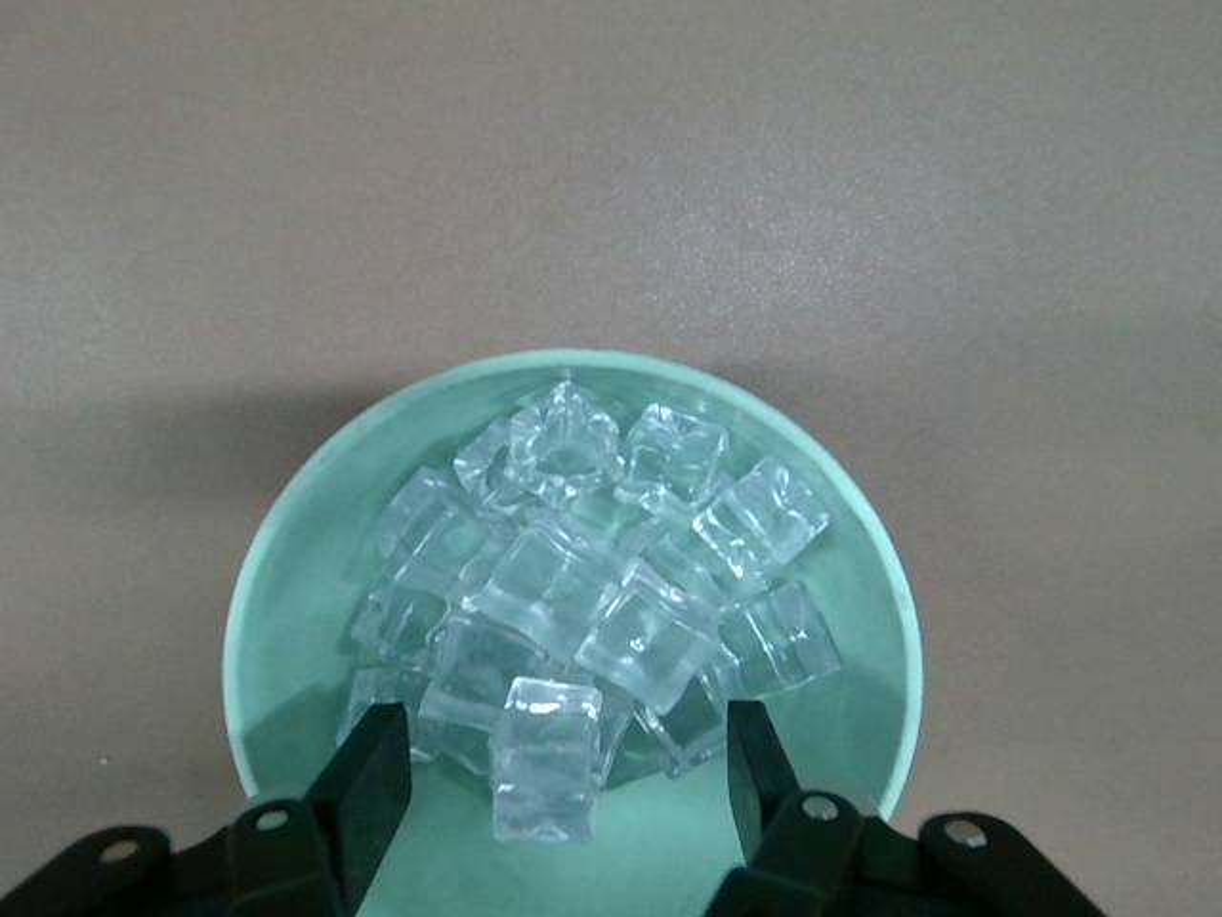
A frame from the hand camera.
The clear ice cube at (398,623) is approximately 1.9 cm in width.
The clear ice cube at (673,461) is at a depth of 15.4 cm.
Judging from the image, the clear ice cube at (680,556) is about 2.1 cm long.
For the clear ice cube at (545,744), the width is 2.3 cm.
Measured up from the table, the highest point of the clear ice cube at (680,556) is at 3.0 cm.
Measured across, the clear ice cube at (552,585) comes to 2.5 cm.
